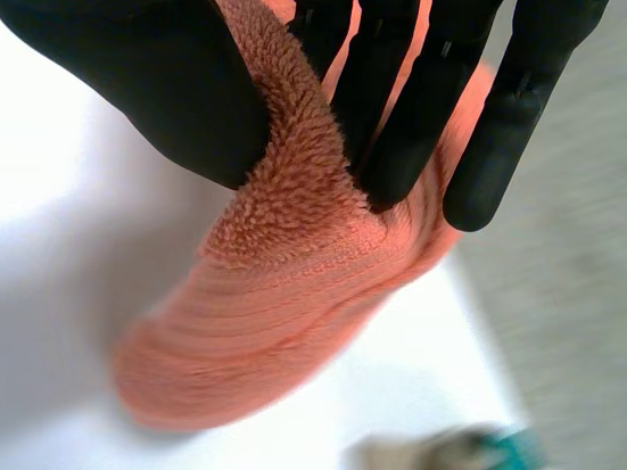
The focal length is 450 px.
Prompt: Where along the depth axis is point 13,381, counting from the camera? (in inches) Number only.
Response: 6.8

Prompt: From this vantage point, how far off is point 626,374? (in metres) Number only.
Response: 0.534

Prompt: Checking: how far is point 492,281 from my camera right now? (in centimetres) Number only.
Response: 60.9

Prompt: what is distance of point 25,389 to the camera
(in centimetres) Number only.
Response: 17.5

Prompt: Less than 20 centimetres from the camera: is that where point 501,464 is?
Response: No.

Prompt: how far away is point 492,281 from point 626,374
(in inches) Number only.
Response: 7.4

